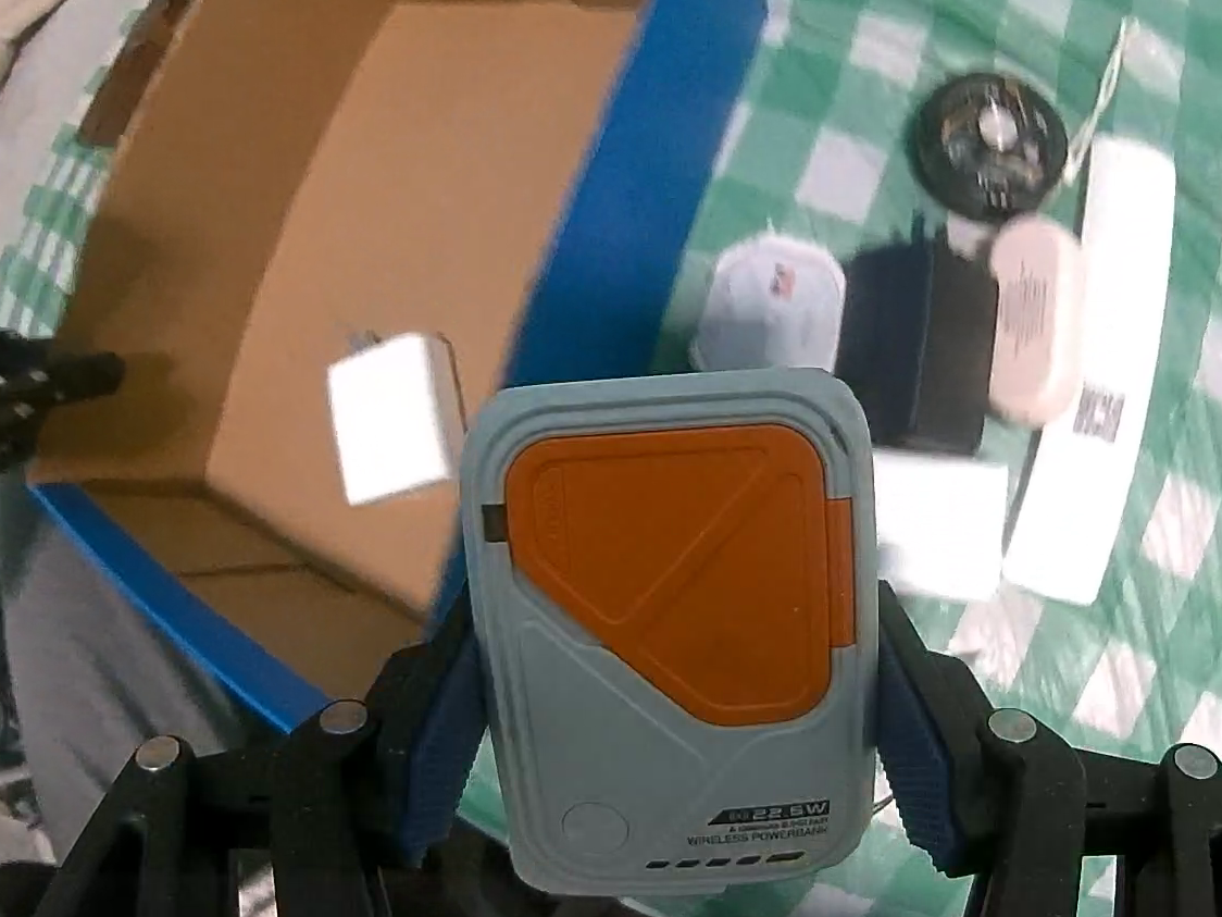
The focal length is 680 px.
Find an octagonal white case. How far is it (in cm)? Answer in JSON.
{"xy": [772, 300], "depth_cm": 23.3}
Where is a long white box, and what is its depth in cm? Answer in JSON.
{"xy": [1104, 382], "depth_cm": 20.8}
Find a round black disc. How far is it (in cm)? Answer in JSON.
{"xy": [995, 143], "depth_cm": 21.0}
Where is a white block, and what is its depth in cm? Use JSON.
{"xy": [946, 529], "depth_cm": 20.5}
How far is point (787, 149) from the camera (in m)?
0.252
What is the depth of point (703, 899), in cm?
22.8
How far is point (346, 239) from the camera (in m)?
0.291
